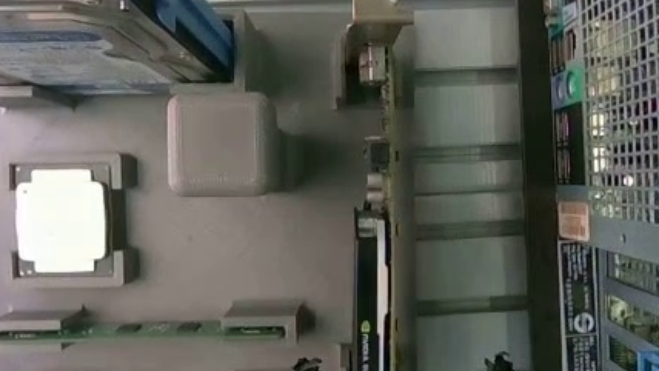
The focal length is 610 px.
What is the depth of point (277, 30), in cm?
30.8
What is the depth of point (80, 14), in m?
0.17
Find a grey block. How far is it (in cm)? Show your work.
Pixel: (225, 136)
Opposite edges: (225, 93), (225, 196)
Apparent span = 196 - 93 = 103 px
Physical span ≈ 2.9 cm
Distance from the camera = focal length * physical span / apparent span = 610 * 2.9 / 103 = 17.2 cm
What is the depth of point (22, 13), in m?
0.17
